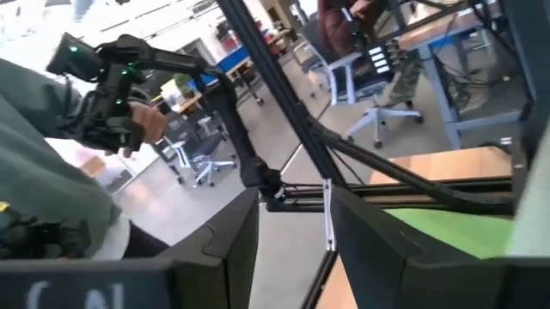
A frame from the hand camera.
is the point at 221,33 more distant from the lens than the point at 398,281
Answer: Yes
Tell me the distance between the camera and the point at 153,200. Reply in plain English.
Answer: The point at 153,200 has a depth from the camera of 466 cm.
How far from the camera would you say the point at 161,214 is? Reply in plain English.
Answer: Measured from the camera, the point at 161,214 is 397 cm away.
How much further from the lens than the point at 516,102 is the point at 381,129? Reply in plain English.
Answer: With the point at 516,102 set to zero depth, the point at 381,129 sits at 95 cm.
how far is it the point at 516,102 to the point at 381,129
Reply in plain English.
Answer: Going straight from the point at 516,102 to the point at 381,129 covers 105 cm.
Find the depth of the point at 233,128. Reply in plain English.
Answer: The z-distance from the camera to the point at 233,128 is 78 cm.
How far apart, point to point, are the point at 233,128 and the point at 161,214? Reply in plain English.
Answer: A straight line from the point at 233,128 to the point at 161,214 would be 364 cm long.
